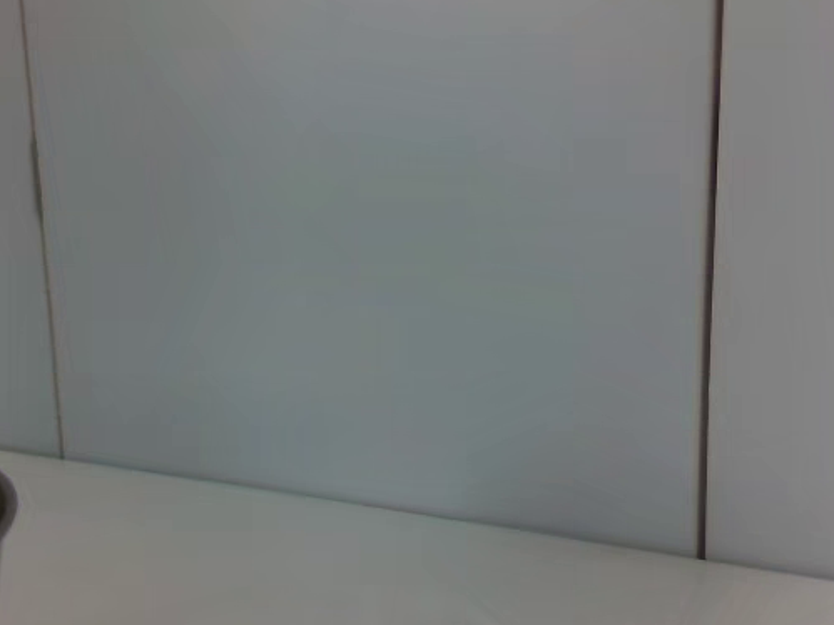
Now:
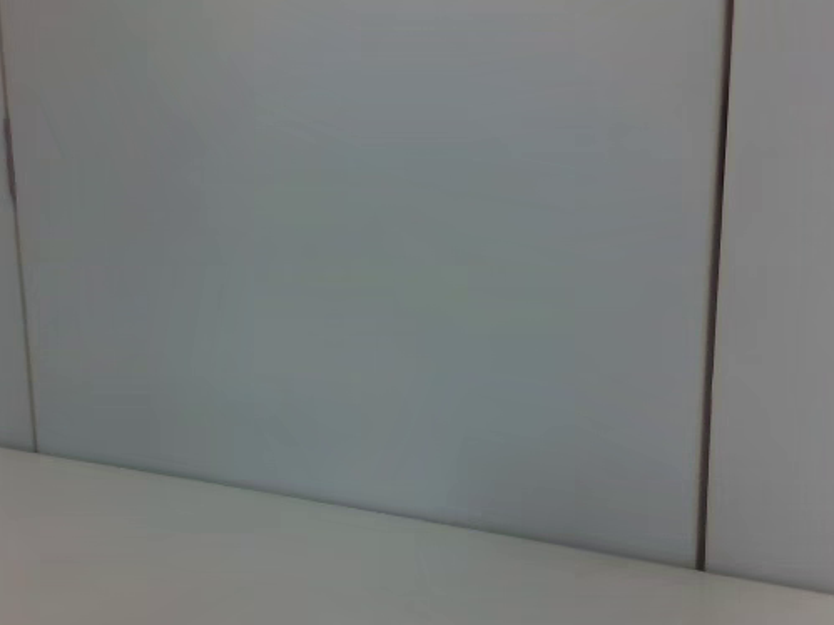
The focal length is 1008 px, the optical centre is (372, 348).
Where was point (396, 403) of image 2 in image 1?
[409, 405]
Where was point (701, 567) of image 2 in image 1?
[701, 556]
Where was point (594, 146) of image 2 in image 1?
[593, 157]
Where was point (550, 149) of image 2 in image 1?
[552, 161]
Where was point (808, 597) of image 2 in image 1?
[804, 583]
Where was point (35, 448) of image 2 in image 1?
[62, 455]
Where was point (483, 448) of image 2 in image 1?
[493, 446]
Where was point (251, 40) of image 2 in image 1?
[267, 62]
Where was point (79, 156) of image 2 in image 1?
[103, 173]
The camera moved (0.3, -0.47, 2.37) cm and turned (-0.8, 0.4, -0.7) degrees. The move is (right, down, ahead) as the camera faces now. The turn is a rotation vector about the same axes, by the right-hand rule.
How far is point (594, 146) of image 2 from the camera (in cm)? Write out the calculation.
Match in image 1: (593, 157)
Lens distortion: small
Corrected for the turn = (593, 157) rotated by (0.8, -0.4, 0.7) degrees = (589, 145)
Parallax in x = 589 - 594 = -5 px, too small to triangulate
Depth ≈ 43.0 cm
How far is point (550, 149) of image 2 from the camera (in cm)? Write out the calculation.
Match in image 1: (552, 161)
Lens distortion: small
Corrected for the turn = (552, 161) rotated by (0.8, -0.4, 0.7) degrees = (548, 149)
Parallax in x = 548 - 550 = -2 px, too small to triangulate
Depth ≈ 43.8 cm
